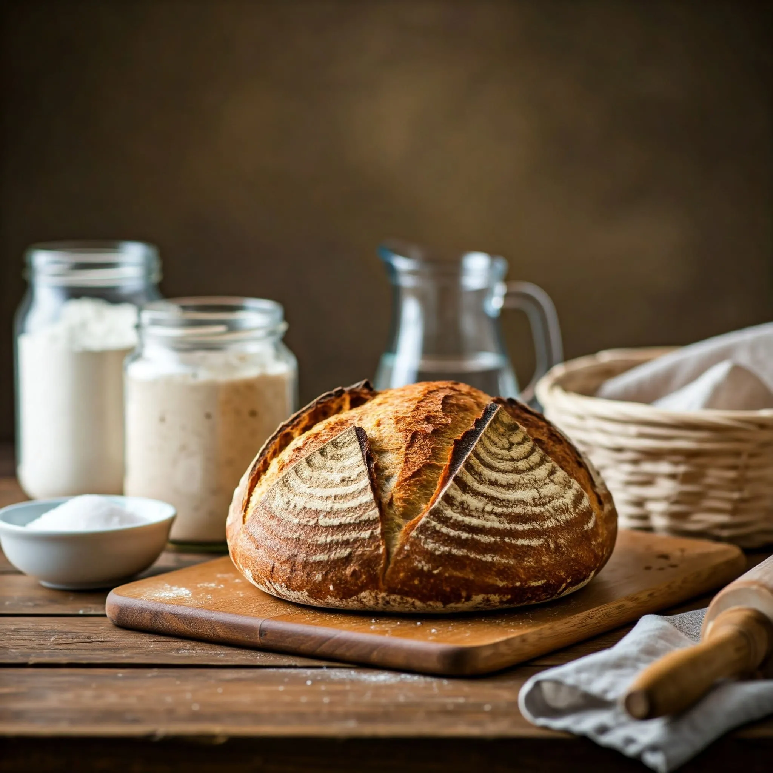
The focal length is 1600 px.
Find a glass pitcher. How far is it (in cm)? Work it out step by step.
Pixel: (460, 321)
Endpoints: (393, 300), (562, 354)
Span in pixels = √((562 − 393)² + (354 − 300)²) = 177 px
Actual span ≈ 13.3 cm
Depth = focal length × actual span ÷ span in pixels = 1600 × 13.3 ÷ 177 = 120.2 cm
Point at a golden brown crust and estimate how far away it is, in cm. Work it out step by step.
Pixel: (419, 505)
Endpoints: (233, 502), (610, 505)
Span in pixels = √((610 − 233)² + (505 − 502)²) = 377 px
Actual span ≈ 21.7 cm
Depth = focal length × actual span ÷ span in pixels = 1600 × 21.7 ÷ 377 = 92.1 cm
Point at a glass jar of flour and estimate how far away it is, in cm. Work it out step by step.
Pixel: (76, 362)
Endpoints: (58, 494), (93, 244)
Span in pixels = √((93 − 58)² + (494 − 244)²) = 252 px
Actual span ≈ 18.7 cm
Depth = focal length × actual span ÷ span in pixels = 1600 × 18.7 ÷ 252 = 118.7 cm
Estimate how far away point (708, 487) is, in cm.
106.2
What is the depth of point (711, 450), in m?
1.04
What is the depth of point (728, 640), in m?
0.81
